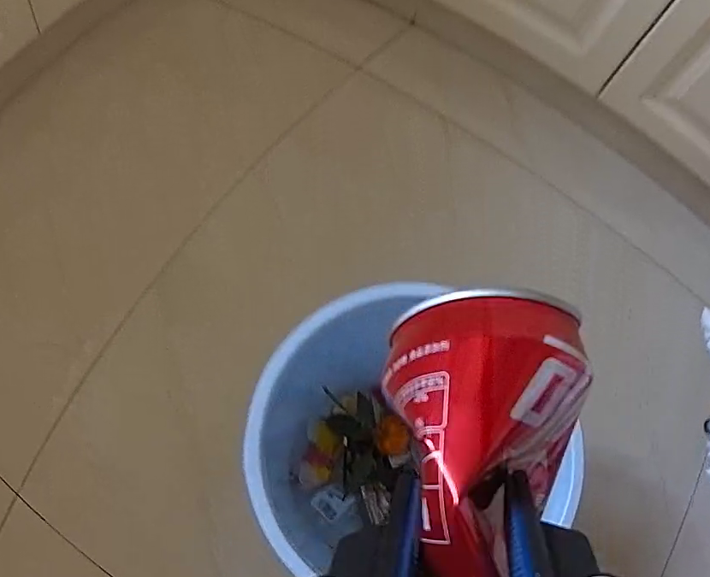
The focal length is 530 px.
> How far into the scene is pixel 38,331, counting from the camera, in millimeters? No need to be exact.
About 601 mm.
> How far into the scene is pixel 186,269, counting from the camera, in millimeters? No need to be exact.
About 653 mm.
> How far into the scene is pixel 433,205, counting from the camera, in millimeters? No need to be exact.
About 730 mm.
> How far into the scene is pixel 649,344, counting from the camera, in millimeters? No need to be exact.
About 690 mm.
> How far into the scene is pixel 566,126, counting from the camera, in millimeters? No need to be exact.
About 826 mm.
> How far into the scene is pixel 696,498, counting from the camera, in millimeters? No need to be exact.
About 605 mm.
